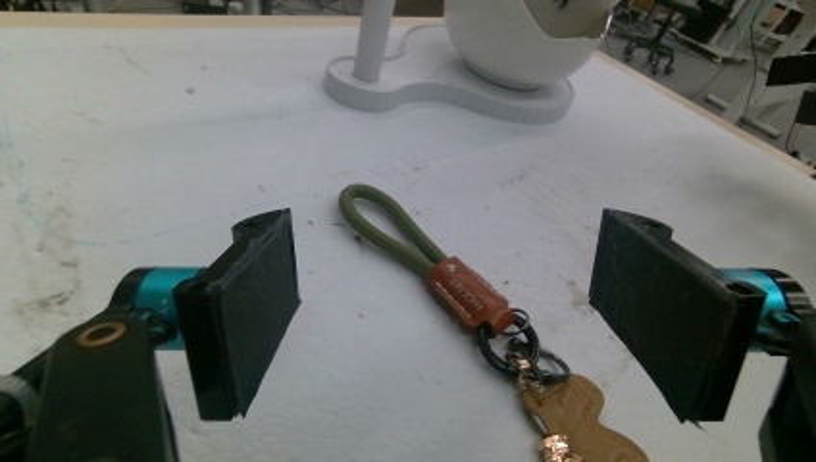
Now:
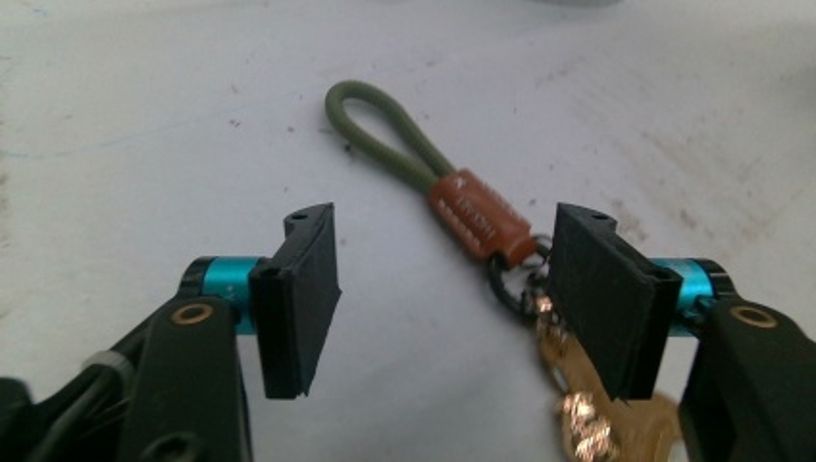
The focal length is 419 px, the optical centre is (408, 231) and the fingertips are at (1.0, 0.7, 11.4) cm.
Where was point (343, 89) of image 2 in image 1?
[353, 190]
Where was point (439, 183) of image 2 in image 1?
[435, 268]
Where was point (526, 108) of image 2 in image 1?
[494, 206]
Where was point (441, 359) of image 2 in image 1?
[446, 410]
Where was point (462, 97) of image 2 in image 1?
[445, 196]
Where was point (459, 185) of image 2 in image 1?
[451, 270]
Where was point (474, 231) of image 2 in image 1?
[465, 306]
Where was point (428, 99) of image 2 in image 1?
[417, 198]
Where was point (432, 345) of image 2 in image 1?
[438, 399]
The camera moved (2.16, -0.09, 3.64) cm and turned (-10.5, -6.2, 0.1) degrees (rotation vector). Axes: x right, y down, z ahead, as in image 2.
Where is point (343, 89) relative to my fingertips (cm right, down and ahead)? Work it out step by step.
Same point in image 1: (353, 190)
Lens distortion: small
Without the rotation = (353, 190) rotated by (10.5, 6.2, -0.1) degrees = (398, 111)
Disparity in x = 398 − 343 = 55 px
Pixels from centre = 398 − 408 = -10 px
Depth = (focal length × move right − pixels from centre × move ahead) / disparity = (419 × 2.16 − (-10) × 3.64) / 55 = (905.04 − (-36.4)) / 55 = 941.44 / 55 = 17.1 cm
Right of the camera = (x − centre x) × depth / focal length = (343 − 408) × 17.1 / 419 = -2.7 cm
Down from the camera = (y − centre y) × depth / focal length = (89 − 231) × 17.1 / 419 = -5.8 cm
Offset = (right, down, depth) − fingertips = (-2.7, -5.8, 17.1) − (1.0, 0.7, 11.4) = (-3.7, -6.5, 5.7) cm
Would closing now pinch that exact spot? no
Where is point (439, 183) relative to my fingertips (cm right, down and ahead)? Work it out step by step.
Same point in image 1: (435, 268)
Lens distortion: small
Without the rotation = (435, 268) rotated by (10.5, 6.2, -0.1) degrees = (481, 191)
Disparity in x = 481 − 439 = 42 px
Pixels from centre = 481 − 408 = 73 px
Depth = (focal length × move right − pixels from centre × move ahead) / disparity = (419 × 2.16 − 73 × 3.64) / 42 = (905.04 − 265.72) / 42 = 639.32 / 42 = 15.2 cm
Right of the camera = (x − centre x) × depth / focal length = (439 − 408) × 15.2 / 419 = 1.1 cm
Down from the camera = (y − centre y) × depth / focal length = (183 − 231) × 15.2 / 419 = -1.7 cm
Offset = (right, down, depth) − fingertips = (1.1, -1.7, 15.2) − (1.0, 0.7, 11.4) = (0.1, -2.4, 3.8) cm
Would closing now pinch that exact spot? no
